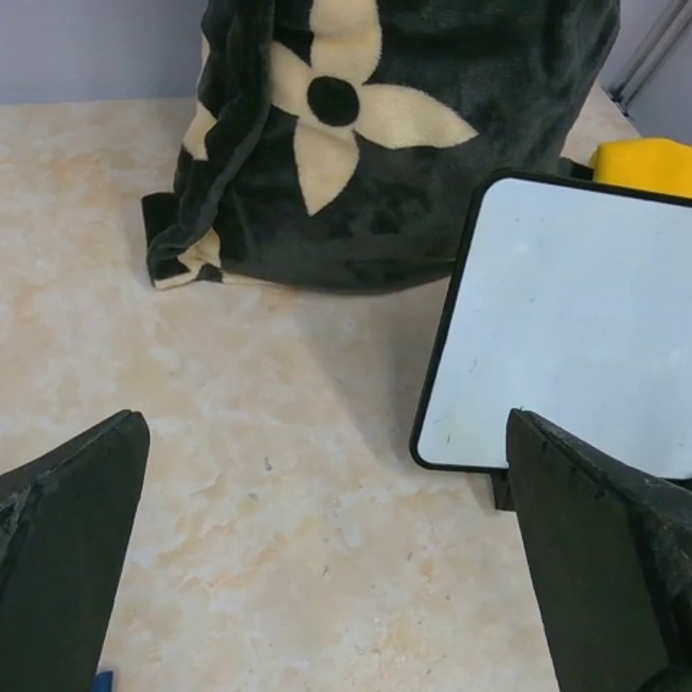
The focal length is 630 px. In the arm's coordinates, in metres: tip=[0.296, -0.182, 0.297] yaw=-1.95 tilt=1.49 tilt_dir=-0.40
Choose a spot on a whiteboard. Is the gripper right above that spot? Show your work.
Whiteboard: pixel (648, 313)
Where the gripper would land: (224, 640)
Gap right in the image ≈ 0.251 m
Gap up in the image ≈ 0.185 m
Image right, in the arm's axes = (cos(yaw), sin(yaw)) = (cos(-1.95), sin(-1.95)) = (-0.370, -0.929)
Image up, in the arm's axes = (-sin(yaw), cos(yaw)) = (0.929, -0.370)
Move = gap right × image right + gap up × image up = 0.251 × (-0.370, -0.929) + 0.185 × (0.929, -0.370) = (0.079, -0.302) m
Target = tip + move = (0.296, -0.182) + (0.079, -0.302) = (0.375, -0.484) m
Distance to move = √(0.079² + (-0.302)²) = 0.312 m
Lined up (within 0.02 m)? 0.312 ≥ 0.02, so no
